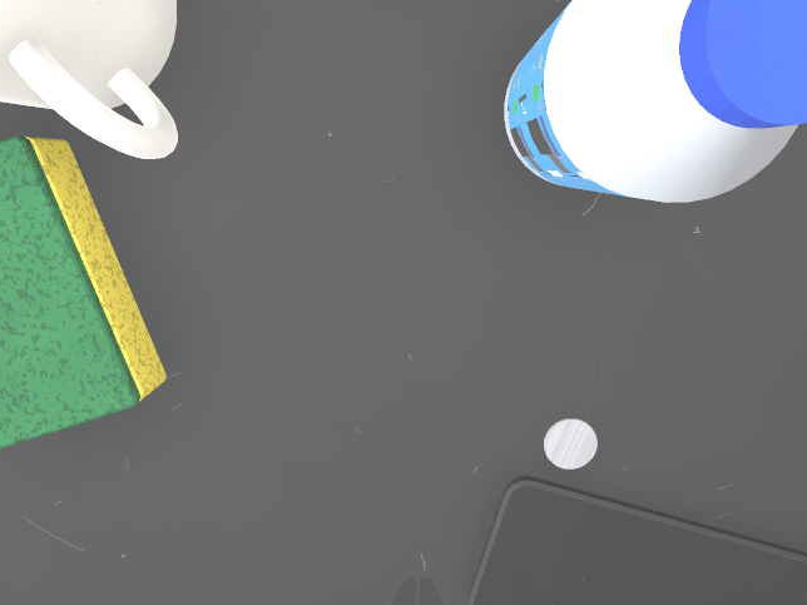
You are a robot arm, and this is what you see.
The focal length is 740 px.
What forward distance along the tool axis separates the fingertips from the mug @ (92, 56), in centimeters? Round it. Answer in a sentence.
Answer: In the gripper's forward direction, the gap from the tips to the mug @ (92, 56) measures 10 cm.
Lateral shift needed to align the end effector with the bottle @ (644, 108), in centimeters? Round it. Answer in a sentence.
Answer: The side offset from the fingertips to the bottle @ (644, 108) works out to 5 cm right.
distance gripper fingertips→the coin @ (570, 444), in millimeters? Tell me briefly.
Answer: Straight-line range from the fingertips to the coin @ (570, 444): 162 mm.
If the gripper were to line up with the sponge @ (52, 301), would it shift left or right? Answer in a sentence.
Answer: To line up with the sponge @ (52, 301), the gripper must shift left.
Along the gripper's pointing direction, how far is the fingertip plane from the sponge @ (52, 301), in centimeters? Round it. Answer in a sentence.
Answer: Measured along the approach axis, the fingertips are short of the sponge @ (52, 301) by 12 cm.
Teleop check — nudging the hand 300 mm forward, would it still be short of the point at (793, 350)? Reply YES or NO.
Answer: NO
